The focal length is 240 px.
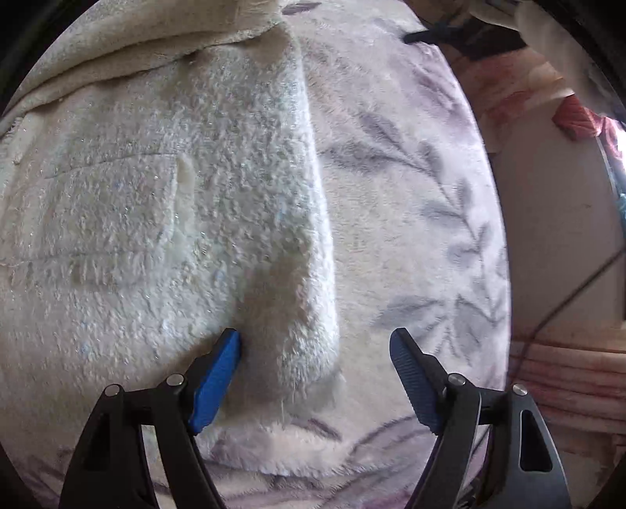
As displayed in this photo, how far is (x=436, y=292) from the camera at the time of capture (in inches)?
8.13

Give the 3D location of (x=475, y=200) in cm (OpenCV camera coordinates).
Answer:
(19.2, -7.9, 24.3)

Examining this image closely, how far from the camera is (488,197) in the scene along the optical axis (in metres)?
0.259

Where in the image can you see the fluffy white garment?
(164,203)

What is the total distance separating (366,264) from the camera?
7.02 inches

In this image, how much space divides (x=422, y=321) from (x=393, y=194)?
0.114 meters

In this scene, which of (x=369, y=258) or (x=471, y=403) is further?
(x=369, y=258)

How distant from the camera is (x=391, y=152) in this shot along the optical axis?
0.650ft

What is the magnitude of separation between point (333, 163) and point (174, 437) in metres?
0.188

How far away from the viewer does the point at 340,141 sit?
0.589 ft

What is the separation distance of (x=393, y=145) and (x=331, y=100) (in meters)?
0.071

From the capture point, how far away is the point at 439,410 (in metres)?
0.064

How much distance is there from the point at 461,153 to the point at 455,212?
91mm

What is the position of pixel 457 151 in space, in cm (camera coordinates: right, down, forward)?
(17.3, -14.1, 23.9)

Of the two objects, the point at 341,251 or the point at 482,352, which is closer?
the point at 341,251

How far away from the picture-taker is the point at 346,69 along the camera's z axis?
0.630 ft

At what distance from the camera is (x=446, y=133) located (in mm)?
235

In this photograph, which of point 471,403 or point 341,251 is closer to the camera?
point 471,403
